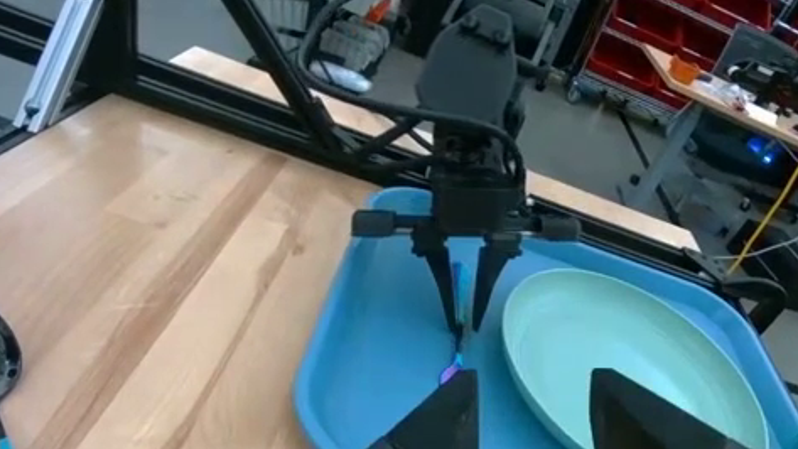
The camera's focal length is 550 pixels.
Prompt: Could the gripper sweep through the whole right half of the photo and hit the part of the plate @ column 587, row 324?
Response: yes

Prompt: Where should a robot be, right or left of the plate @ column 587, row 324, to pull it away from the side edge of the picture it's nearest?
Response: left

